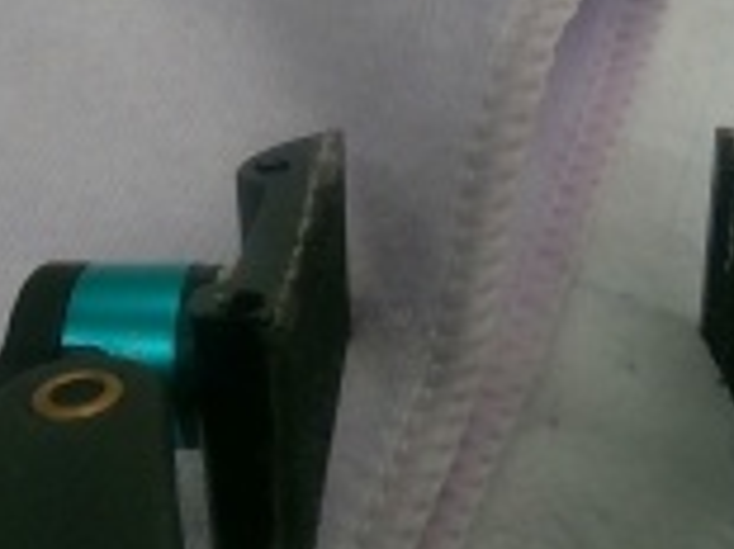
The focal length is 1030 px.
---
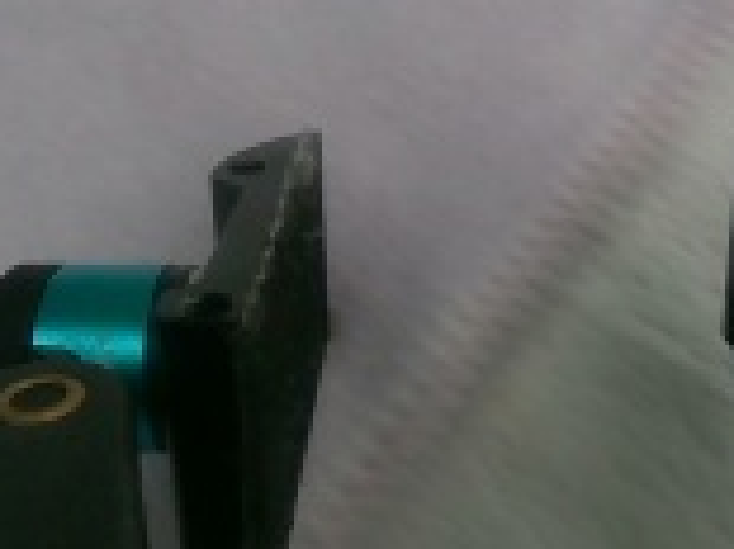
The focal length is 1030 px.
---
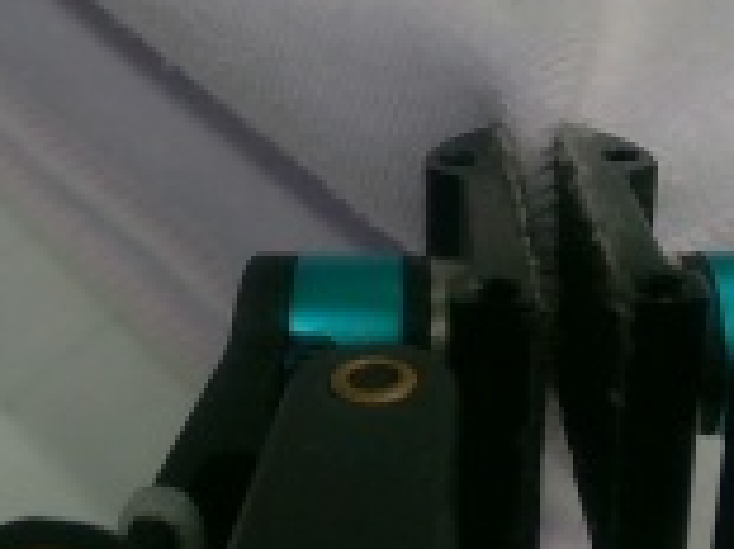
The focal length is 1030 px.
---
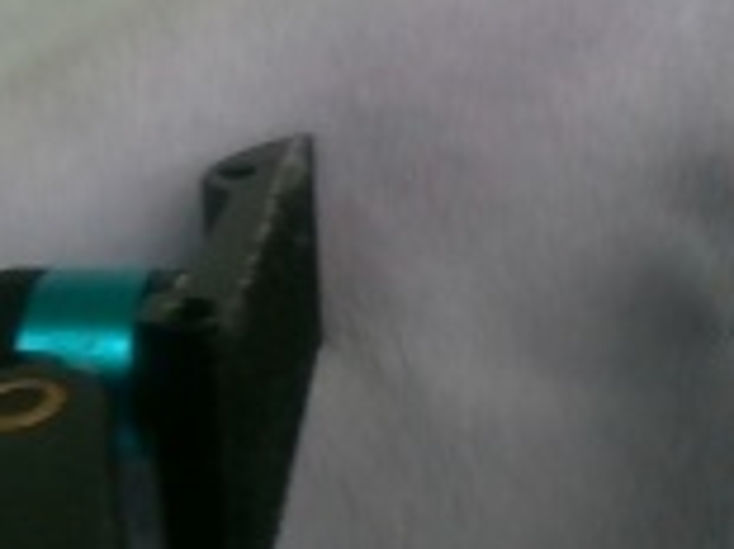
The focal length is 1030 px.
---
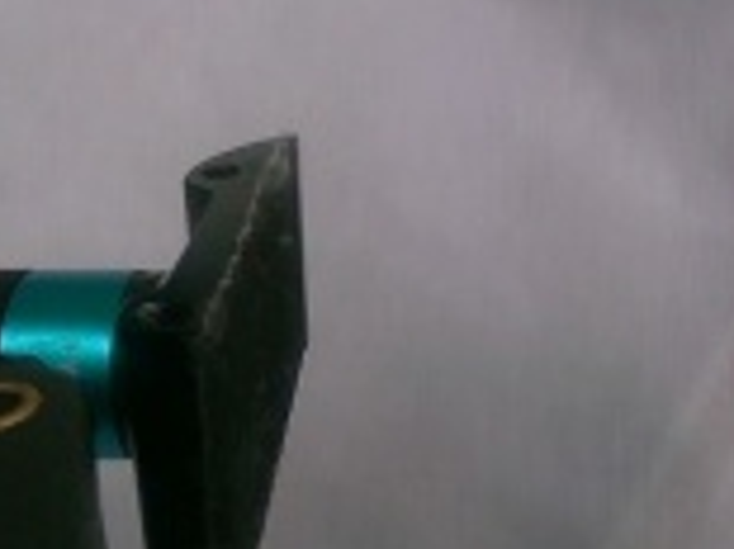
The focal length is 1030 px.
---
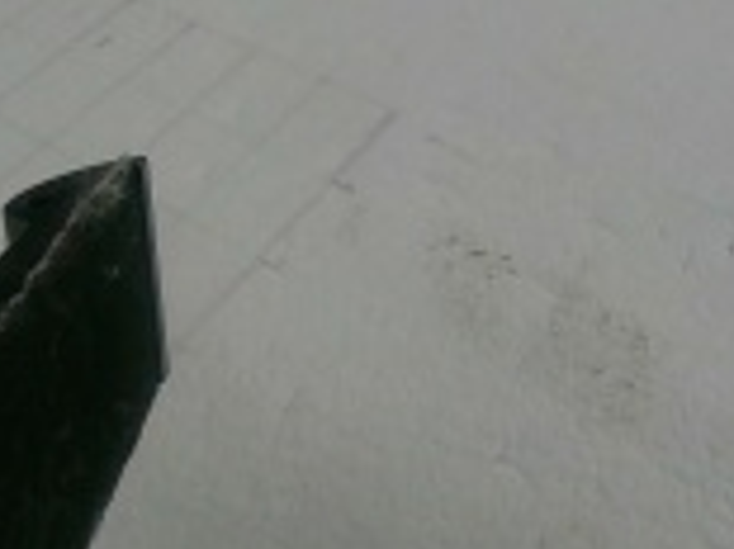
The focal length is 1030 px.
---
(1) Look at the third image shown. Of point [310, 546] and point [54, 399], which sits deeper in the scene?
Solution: Point [54, 399].
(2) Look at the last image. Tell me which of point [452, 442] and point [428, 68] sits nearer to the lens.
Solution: Point [452, 442].
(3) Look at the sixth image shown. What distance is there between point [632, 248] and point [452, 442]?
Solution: Approx. 2.2 in.
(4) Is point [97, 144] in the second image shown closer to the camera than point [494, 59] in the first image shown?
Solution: No.
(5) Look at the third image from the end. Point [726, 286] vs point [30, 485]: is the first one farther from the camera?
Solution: Yes.
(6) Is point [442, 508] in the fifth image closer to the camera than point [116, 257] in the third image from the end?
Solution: No.
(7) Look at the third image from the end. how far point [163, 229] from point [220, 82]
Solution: Approx. 1.3 in.
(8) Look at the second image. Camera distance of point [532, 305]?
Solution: Approx. 4.5 in.
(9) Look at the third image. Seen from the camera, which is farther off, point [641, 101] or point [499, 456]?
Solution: Point [641, 101].
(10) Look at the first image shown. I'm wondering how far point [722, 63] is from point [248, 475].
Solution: Approx. 3.1 in.
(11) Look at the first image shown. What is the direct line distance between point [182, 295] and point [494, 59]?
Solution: Approx. 1.3 in.
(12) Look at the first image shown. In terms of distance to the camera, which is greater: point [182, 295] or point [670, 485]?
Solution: Point [670, 485].
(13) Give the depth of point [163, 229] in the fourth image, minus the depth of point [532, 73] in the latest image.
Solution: -4.5 in.
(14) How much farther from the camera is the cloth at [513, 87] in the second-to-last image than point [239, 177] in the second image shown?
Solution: 4.0 in.
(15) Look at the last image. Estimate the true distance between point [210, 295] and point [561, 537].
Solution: Approx. 3.1 in.
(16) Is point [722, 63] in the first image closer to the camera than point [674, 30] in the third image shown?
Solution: Yes.
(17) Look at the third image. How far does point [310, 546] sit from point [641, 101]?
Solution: Approx. 4.4 in.
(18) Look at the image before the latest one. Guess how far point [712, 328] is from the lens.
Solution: Approx. 6.4 in.
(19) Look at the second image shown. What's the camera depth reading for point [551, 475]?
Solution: Approx. 4.2 in.
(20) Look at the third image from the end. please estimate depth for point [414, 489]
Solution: Approx. 4.9 in.
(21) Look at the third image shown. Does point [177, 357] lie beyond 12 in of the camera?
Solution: No.
